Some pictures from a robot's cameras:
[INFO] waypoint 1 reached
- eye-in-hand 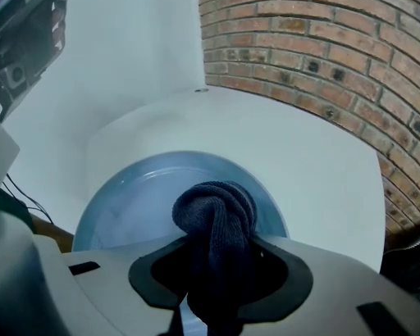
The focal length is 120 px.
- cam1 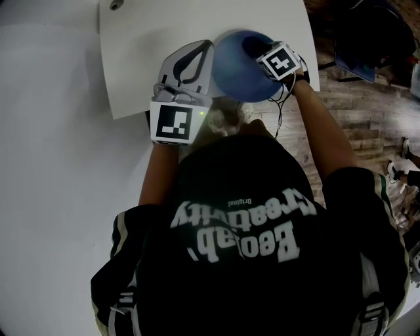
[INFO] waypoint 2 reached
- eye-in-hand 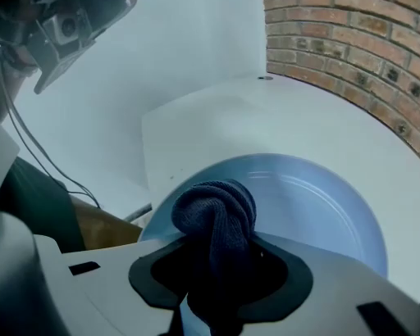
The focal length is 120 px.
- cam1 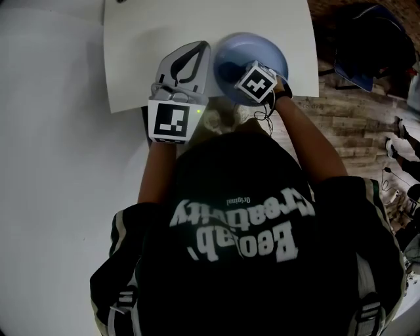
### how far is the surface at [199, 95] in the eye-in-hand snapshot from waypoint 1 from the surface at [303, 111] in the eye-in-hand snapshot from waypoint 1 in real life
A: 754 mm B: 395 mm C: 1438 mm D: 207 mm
B

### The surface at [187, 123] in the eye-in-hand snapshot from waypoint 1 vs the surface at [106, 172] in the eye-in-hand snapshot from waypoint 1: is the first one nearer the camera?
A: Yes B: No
B

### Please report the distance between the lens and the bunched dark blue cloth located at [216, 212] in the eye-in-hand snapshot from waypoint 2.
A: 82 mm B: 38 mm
A

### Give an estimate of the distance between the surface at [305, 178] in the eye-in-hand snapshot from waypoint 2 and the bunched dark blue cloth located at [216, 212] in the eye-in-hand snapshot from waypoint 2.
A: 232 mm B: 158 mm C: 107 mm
C

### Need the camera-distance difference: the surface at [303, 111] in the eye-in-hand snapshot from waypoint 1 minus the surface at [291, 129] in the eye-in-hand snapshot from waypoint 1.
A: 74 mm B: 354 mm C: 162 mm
A

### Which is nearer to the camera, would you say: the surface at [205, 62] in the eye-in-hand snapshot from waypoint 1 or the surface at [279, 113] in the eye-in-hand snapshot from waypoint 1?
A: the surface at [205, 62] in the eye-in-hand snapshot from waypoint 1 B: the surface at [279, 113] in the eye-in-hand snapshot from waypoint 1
B

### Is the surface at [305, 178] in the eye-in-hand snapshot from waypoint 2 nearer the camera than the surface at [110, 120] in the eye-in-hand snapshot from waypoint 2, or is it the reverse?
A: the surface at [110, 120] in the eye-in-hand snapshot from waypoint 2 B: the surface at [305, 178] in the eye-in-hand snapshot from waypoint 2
B

